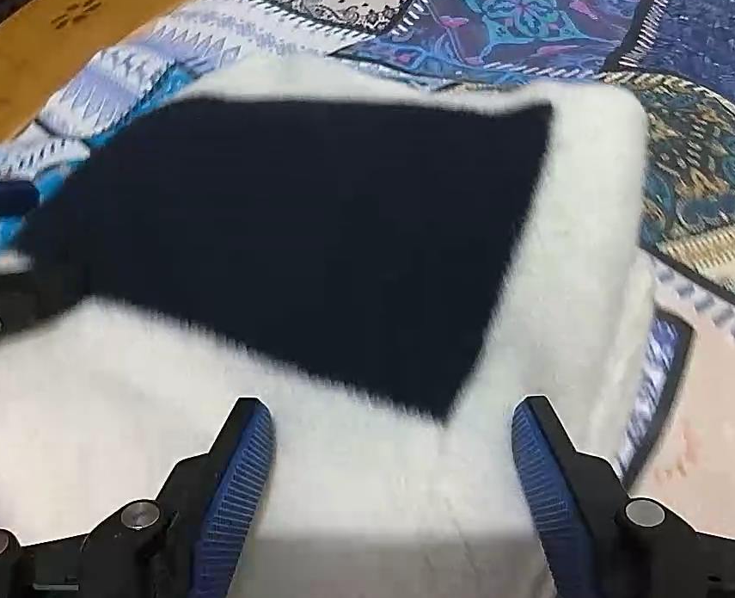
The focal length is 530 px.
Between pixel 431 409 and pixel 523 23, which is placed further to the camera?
pixel 523 23

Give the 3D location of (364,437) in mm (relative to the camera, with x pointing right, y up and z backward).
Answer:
(-1, -30, -113)

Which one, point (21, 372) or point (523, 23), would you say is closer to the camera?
point (21, 372)

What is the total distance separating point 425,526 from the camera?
0.331 feet

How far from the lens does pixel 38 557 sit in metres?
0.064

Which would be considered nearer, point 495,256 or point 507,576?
point 507,576

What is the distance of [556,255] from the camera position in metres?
0.114

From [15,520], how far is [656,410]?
19.3 cm

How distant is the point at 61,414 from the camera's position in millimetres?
124

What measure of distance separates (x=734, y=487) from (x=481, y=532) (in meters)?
0.105

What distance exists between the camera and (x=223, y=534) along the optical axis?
0.256ft

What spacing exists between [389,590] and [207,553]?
0.043 metres

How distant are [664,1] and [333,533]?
0.532m

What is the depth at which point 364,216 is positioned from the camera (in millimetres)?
135

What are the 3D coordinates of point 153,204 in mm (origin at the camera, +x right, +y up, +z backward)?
(-69, 30, -160)

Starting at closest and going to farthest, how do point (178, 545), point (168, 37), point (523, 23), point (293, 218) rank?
point (178, 545), point (293, 218), point (523, 23), point (168, 37)

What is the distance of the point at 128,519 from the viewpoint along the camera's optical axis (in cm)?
6.9

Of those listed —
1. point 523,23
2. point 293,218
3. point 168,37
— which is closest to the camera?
point 293,218

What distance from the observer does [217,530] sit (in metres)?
0.076

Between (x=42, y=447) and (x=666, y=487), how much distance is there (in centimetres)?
18.4

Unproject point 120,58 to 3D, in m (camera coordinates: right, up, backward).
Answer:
(-0.229, 0.218, -0.415)

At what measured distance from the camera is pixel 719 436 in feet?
0.480

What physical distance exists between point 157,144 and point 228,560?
15.1cm
